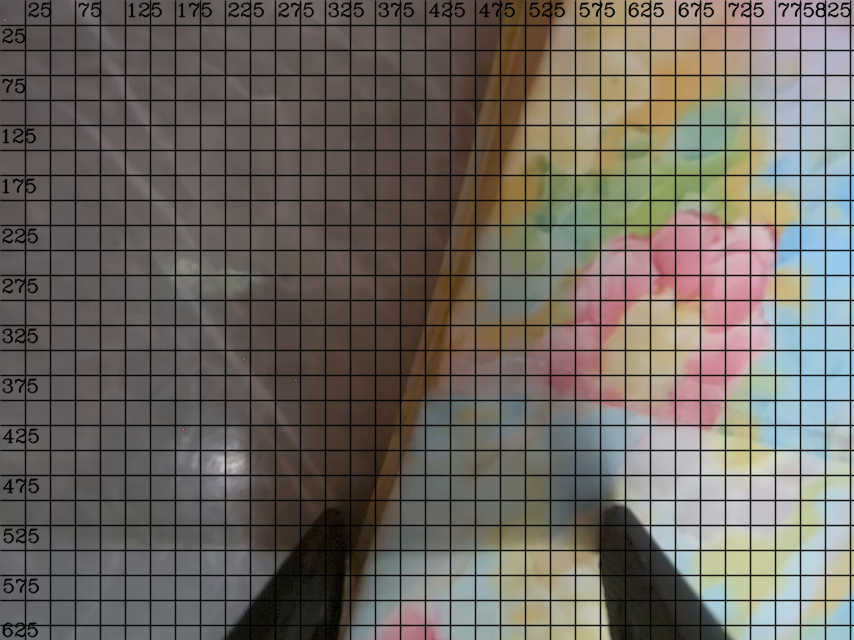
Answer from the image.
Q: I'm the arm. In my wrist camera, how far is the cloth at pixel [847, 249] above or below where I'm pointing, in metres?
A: 0.052 meters up.
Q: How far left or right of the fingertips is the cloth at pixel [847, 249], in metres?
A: 0.066 meters to the right.
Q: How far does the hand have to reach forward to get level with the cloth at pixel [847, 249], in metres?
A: 0.014 meters.
